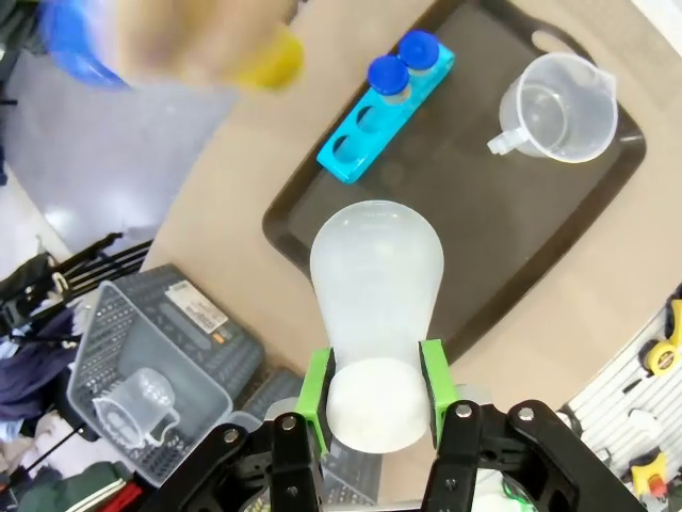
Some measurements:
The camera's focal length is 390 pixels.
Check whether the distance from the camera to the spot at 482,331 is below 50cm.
yes
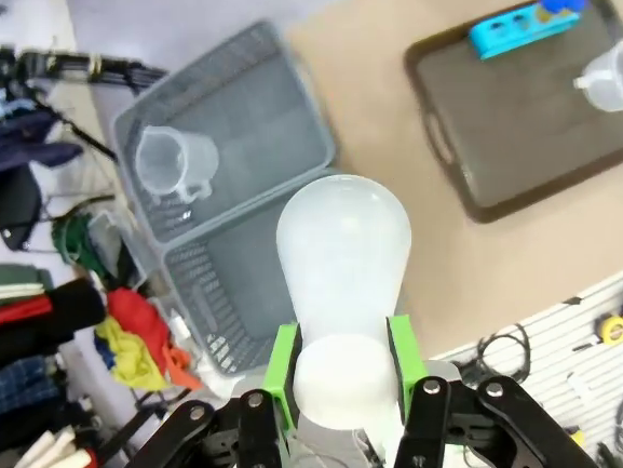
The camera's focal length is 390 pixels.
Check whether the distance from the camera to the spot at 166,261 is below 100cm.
yes
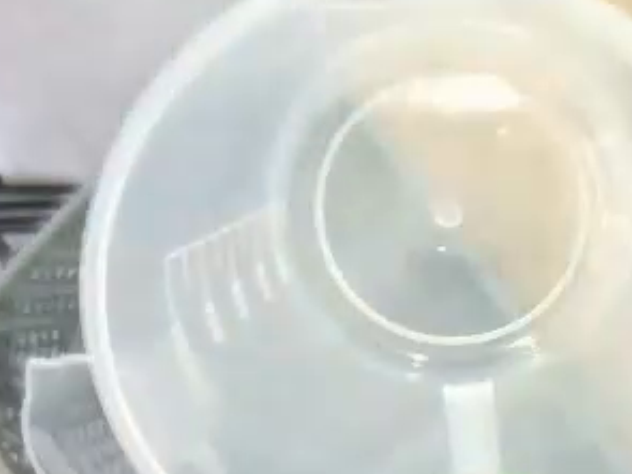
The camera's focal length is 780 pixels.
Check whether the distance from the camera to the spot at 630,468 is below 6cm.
no
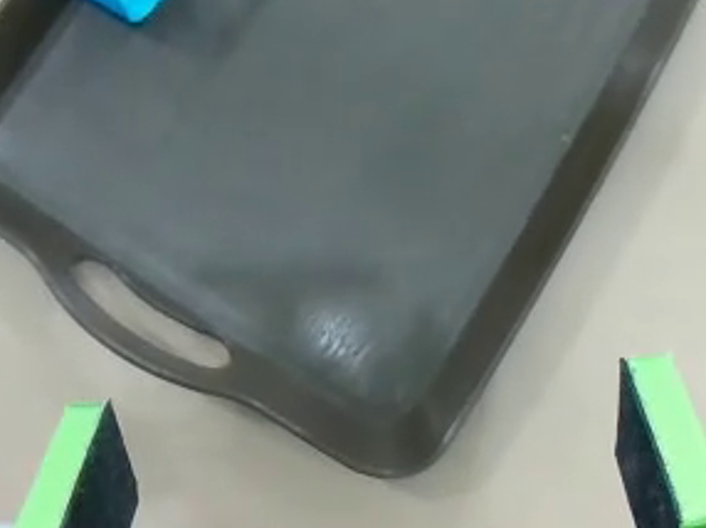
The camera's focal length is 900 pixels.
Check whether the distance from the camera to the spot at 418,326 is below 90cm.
yes
